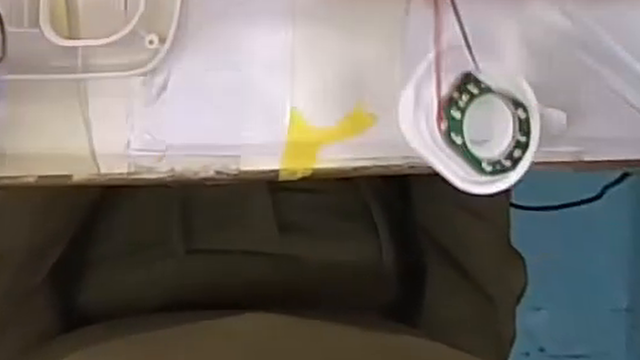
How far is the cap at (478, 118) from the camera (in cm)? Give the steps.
Edge pixels: (399, 126), (540, 126)
Real size ≈ 5.1 cm
Apparent size = 540 − 399 = 141 px
Focal length ≈ 720 px
Depth = focal length × real size ÷ apparent size = 720 × 5.1 ÷ 141 = 26.0 cm
